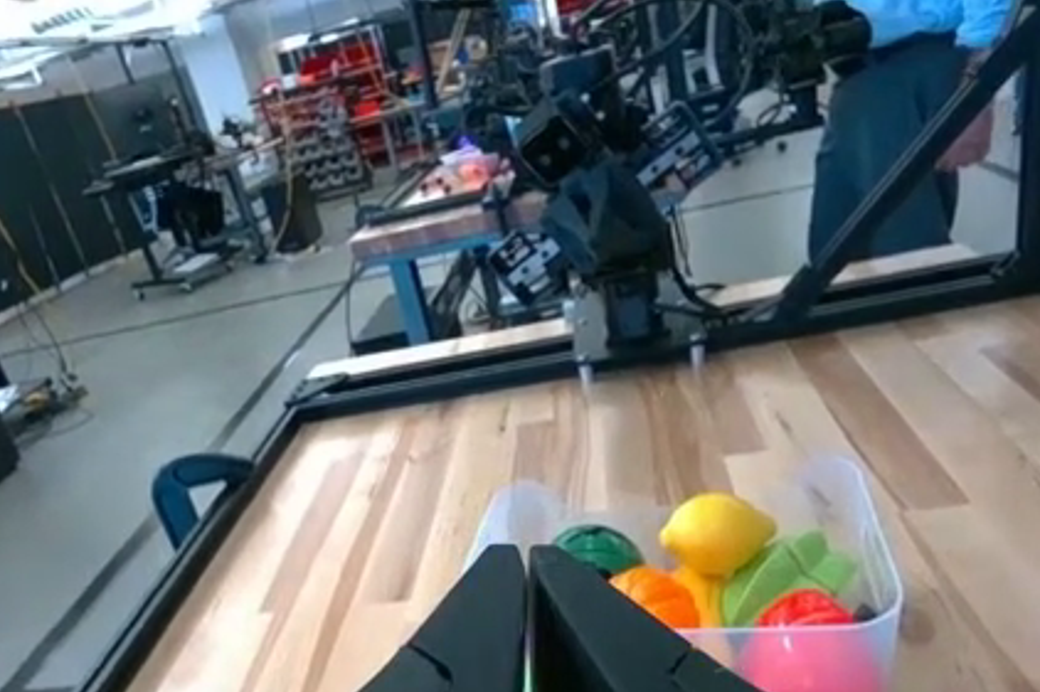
- the red toy fruit located at <812, 666> depth from viewpoint: 327 mm
- 3D distance between the yellow toy lemon located at <718, 530> and the orange toy located at <674, 599>: 45 mm
- width of the yellow toy lemon located at <718, 530> in scene: 46 mm
- range to the orange toy located at <674, 599>: 394 mm
